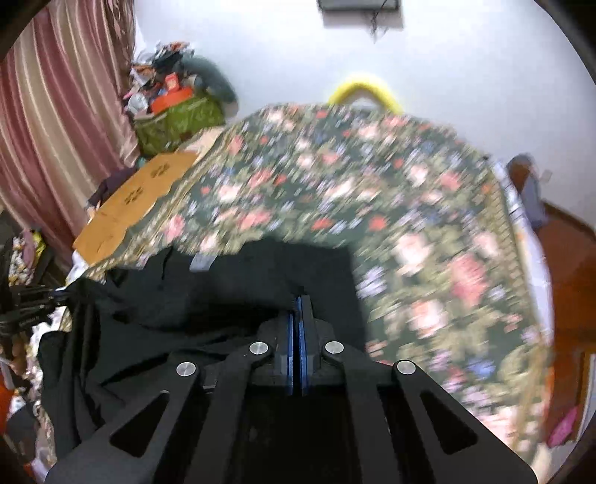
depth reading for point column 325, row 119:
20.5 inches
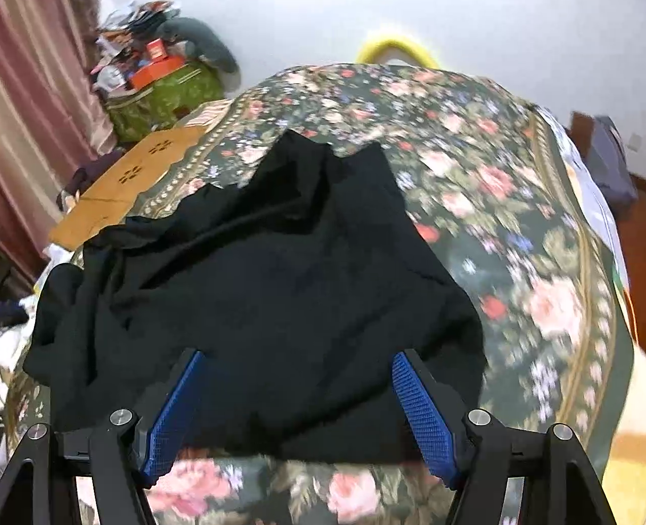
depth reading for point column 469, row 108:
20.3 inches
